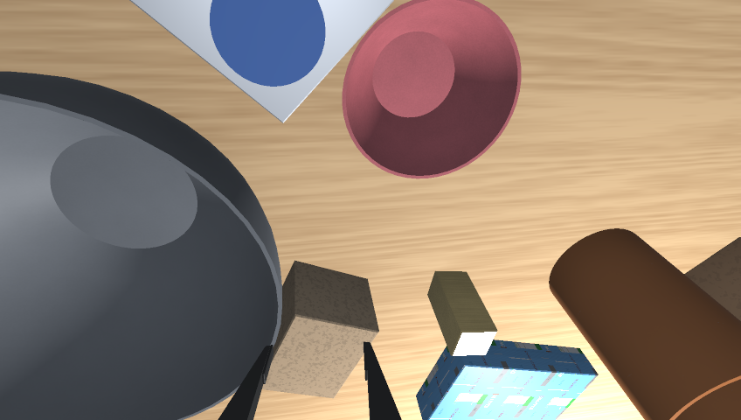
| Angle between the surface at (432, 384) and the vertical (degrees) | 0° |
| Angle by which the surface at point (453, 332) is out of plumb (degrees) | 0° |
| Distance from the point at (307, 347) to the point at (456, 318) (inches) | 3.9 inches |
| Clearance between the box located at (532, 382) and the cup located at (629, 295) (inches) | 2.1 inches |
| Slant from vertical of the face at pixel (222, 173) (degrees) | 5° |
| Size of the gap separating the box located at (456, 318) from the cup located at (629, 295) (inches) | 2.9 inches |
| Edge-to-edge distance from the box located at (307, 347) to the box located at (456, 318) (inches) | 2.0 inches |
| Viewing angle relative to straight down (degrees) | 35° |
